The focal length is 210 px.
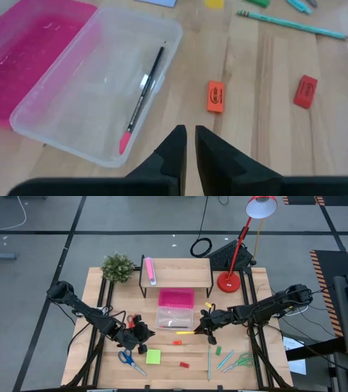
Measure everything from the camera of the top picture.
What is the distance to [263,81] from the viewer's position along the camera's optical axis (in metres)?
0.292

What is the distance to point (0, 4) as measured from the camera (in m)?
0.364

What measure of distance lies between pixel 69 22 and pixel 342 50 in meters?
0.439

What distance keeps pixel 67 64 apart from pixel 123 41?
8.8 cm

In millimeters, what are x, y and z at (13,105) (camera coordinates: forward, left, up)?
(259, 202, -10)

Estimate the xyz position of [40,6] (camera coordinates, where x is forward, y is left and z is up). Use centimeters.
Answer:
(33.8, 21.8, 14.9)

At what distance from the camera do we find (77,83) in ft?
0.916

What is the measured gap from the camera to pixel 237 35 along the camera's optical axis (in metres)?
0.339

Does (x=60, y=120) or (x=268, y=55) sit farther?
(x=268, y=55)

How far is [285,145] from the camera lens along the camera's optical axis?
24.4 cm

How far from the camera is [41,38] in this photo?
0.321 metres

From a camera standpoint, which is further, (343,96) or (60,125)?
(343,96)

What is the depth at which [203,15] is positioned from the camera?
36.3 cm

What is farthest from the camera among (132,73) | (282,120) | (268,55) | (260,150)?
(268,55)

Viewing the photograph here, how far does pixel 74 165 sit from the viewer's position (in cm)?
22.5

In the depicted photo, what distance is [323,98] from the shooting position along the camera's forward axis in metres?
0.280

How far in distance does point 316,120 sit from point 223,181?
0.839ft

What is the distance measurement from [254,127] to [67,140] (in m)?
0.221

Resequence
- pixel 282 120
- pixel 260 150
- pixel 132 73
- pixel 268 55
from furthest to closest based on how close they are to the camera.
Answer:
pixel 268 55, pixel 132 73, pixel 282 120, pixel 260 150

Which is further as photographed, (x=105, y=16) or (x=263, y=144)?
(x=105, y=16)

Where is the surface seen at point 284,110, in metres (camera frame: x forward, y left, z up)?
(0.268, -0.141, -0.016)

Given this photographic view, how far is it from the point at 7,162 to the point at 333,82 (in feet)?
1.388
